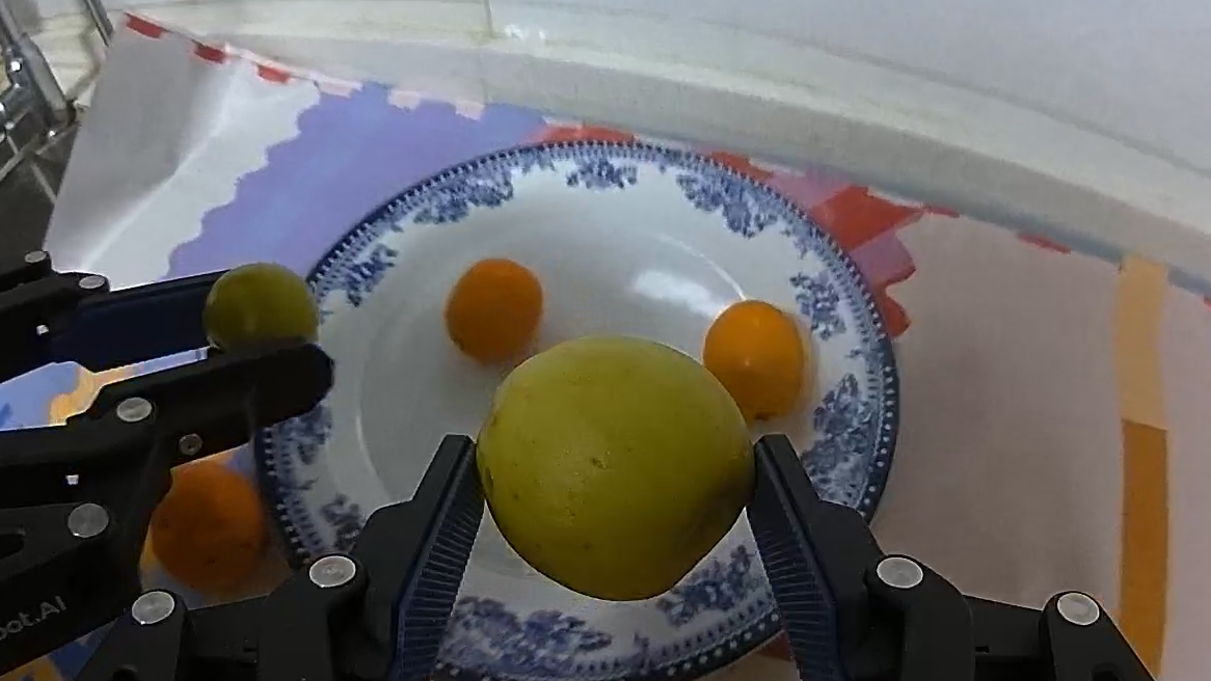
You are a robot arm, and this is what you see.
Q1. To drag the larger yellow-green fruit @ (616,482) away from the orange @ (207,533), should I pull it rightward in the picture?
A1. Yes

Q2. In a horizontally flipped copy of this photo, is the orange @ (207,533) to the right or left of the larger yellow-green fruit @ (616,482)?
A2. Right

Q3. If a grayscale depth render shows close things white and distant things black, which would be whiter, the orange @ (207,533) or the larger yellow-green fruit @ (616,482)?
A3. The larger yellow-green fruit

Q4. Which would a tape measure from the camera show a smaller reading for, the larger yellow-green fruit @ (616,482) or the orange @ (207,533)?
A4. The larger yellow-green fruit

